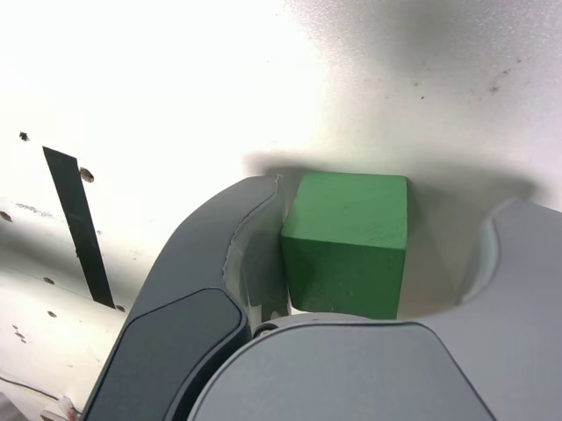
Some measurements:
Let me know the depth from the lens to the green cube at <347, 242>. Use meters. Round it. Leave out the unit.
0.10

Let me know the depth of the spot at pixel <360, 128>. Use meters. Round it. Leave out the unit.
0.12

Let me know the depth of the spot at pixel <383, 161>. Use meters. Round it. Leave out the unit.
0.13

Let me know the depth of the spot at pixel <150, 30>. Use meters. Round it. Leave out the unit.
0.12

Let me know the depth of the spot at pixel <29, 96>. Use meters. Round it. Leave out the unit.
0.16

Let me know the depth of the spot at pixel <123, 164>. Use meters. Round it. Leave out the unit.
0.17

